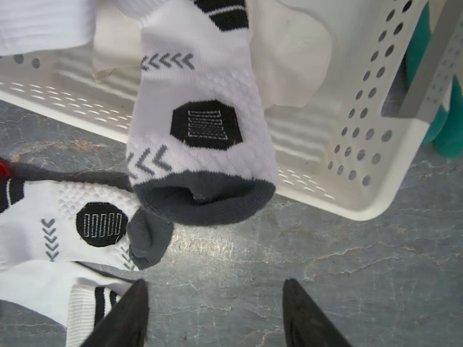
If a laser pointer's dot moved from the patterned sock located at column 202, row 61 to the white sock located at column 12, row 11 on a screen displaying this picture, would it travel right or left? Left.
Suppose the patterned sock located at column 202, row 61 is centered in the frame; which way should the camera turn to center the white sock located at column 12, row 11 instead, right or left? Left.
